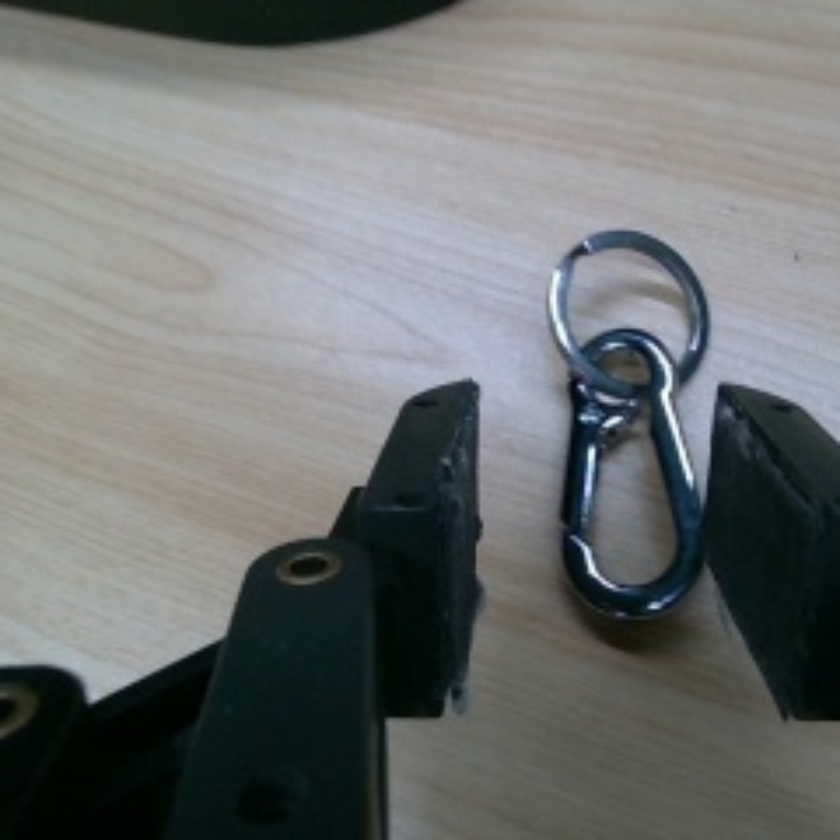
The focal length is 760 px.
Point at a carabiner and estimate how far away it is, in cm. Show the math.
Location: (600, 411)
Edge pixels: (633, 330), (633, 617)
Span in the image = 617 - 330 = 287 px
Physical span ≈ 4.9 cm
Distance = focal length * physical span / span in the image = 760 * 4.9 / 287 = 13.0 cm
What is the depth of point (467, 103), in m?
0.160
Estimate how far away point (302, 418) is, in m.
0.135
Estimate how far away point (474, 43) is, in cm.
16.6
